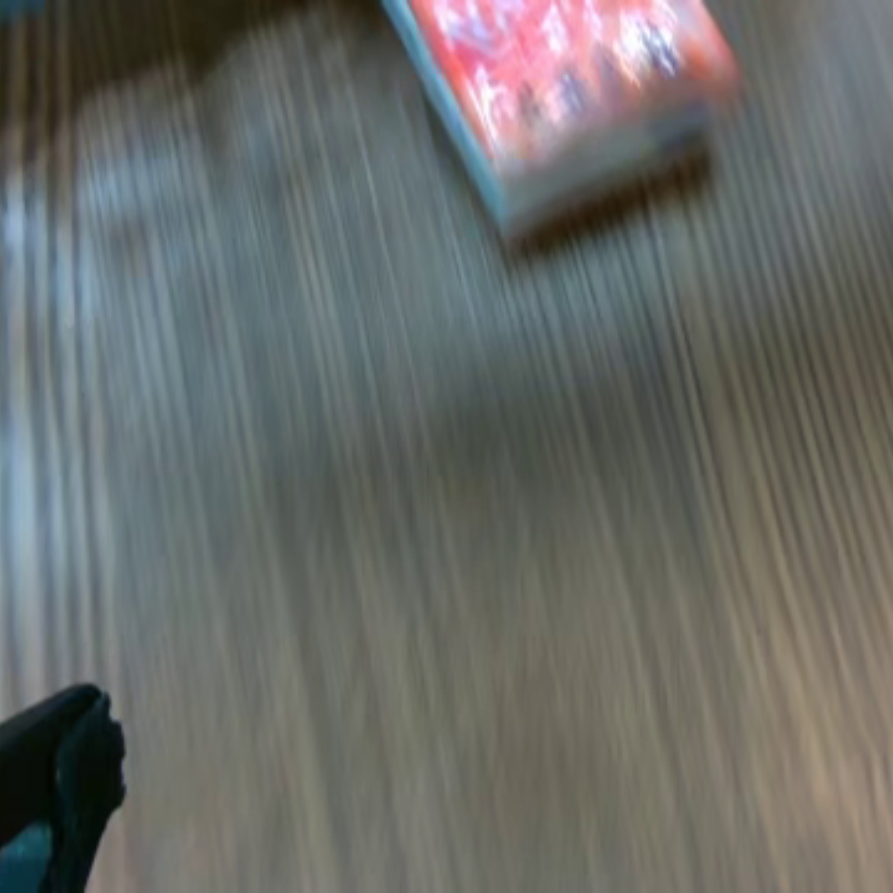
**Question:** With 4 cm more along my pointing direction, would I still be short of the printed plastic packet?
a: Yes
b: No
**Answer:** a

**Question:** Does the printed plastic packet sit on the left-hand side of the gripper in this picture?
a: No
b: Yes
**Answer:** a

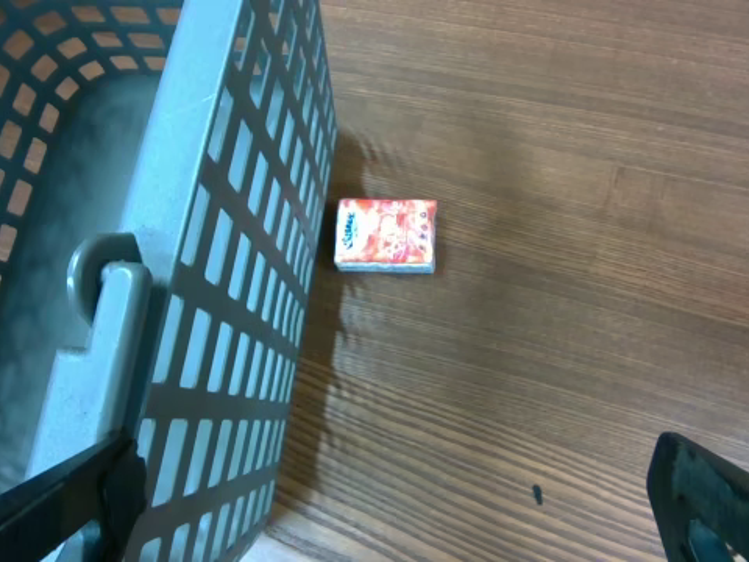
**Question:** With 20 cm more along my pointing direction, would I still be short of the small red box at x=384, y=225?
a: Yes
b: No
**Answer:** a

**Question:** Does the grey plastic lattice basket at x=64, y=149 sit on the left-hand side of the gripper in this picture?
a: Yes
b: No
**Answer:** a

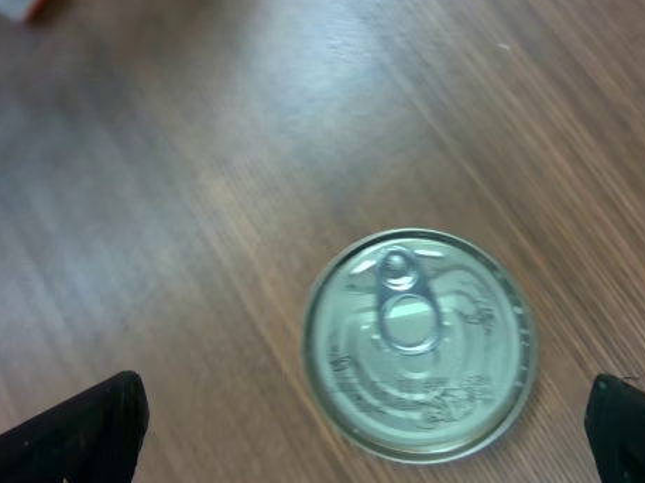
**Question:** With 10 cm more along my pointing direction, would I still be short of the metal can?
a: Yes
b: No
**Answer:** b

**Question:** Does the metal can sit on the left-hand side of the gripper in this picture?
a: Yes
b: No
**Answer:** b

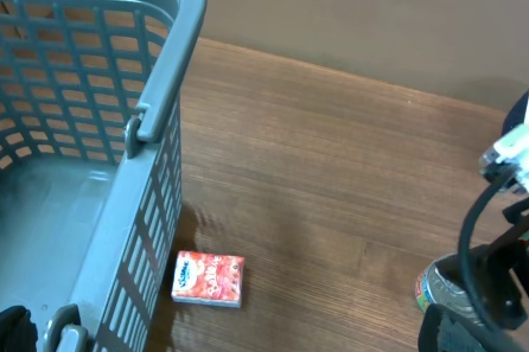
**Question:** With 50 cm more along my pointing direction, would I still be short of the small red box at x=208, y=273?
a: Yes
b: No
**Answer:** b

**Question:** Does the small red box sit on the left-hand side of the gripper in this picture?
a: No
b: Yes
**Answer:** b

